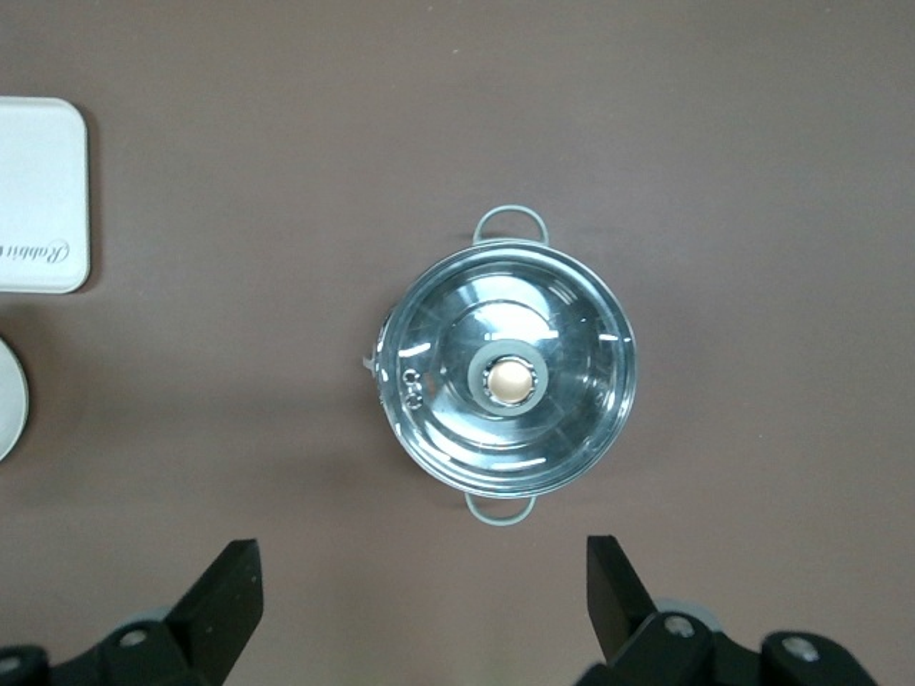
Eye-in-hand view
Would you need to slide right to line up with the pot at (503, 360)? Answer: Yes.
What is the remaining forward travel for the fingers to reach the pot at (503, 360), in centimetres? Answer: About 31.7 centimetres.
